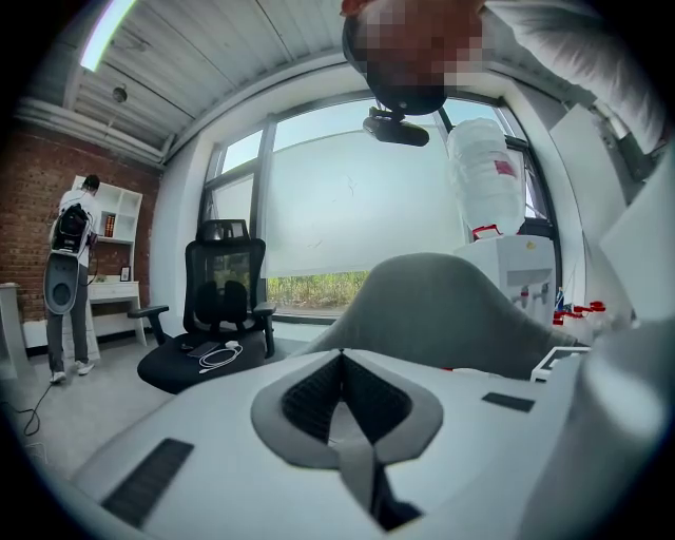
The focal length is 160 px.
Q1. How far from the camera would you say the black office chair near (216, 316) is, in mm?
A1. ~791 mm

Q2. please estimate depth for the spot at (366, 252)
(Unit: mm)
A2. ~1108 mm

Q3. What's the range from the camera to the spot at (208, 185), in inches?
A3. ~58.0 in

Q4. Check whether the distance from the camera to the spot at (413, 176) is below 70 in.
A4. yes

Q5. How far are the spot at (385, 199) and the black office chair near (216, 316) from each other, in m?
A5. ~1.355 m

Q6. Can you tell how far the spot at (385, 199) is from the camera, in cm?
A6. ~107.2 cm

